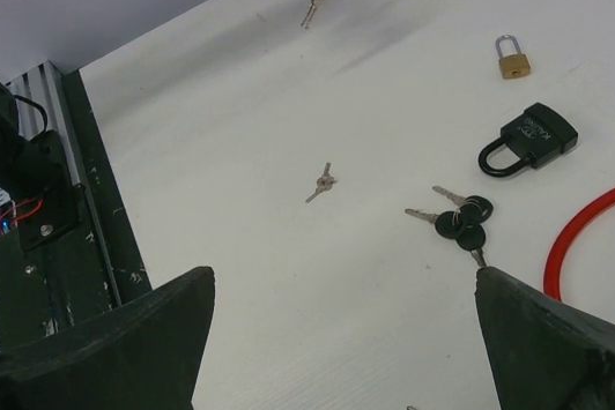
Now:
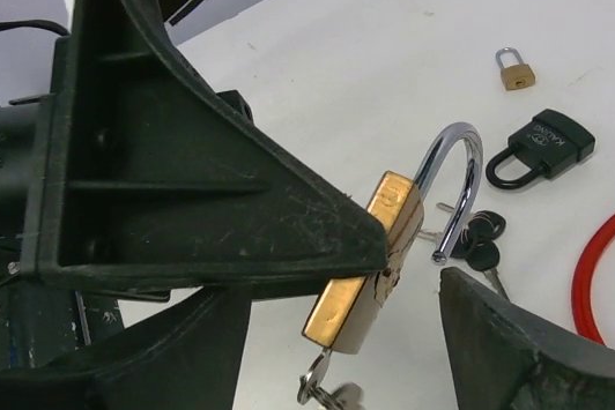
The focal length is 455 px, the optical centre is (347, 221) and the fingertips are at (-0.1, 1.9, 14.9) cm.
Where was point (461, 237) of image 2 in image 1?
[453, 220]
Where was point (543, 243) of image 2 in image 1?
[525, 227]
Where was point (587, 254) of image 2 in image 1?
[562, 238]
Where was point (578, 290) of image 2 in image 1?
[551, 270]
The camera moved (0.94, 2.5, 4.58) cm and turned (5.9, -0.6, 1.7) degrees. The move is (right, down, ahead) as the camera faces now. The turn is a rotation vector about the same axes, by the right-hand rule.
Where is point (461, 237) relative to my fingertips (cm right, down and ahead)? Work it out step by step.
Same point in image 1: (453, 220)
Lens distortion: small
With the camera's turn undone = (453, 220) rotated by (-5.9, 0.6, -1.7) degrees = (459, 264)
Disparity in y = 264 − 237 = 27 px
Pixels from centre = 264 − 221 = 43 px
Depth = (focal length × move down − pixels from centre × move ahead) ÷ disparity = (455 × 2.5 − 43 × 4.58) ÷ 27 = (1137.5 − 196.94) ÷ 27 = 940.56 ÷ 27 = 34.8 cm
Right of the camera = (x − centre x) × depth ÷ focal length = (461 − 347) × 34.8 ÷ 455 = 8.7 cm
Down from the camera = (y − centre y) × depth ÷ focal length = (237 − 221) × 34.8 ÷ 455 = 1.2 cm
From the fingertips = (right, down, depth) − fingertips = (8.7, 1.2, 34.8) − (-0.1, 1.9, 14.9) = (8.8, -0.7, 19.9) cm
Between the fingers? no
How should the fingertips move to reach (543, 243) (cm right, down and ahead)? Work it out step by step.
Same point in image 1: (525, 227)
Lens distortion: small
With the camera's turn undone = (525, 227) rotated by (-5.9, 0.6, -1.7) degrees = (532, 269)
Disparity in y = 269 − 243 = 26 px
Pixels from centre = 269 − 221 = 48 px
Depth = (focal length × move down − pixels from centre × move ahead) ÷ disparity = (455 × 2.5 − 48 × 4.58) ÷ 26 = (1137.5 − 219.84) ÷ 26 = 917.66 ÷ 26 = 35.3 cm
Right of the camera ≈ 15.4 cm
Down from the camera ≈ 1.7 cm
From the fingertips = (right, down, depth) − fingertips = (15.4, 1.7, 35.3) − (-0.1, 1.9, 14.9) = (15.5, -0.2, 20.4) cm
Between the fingers? no
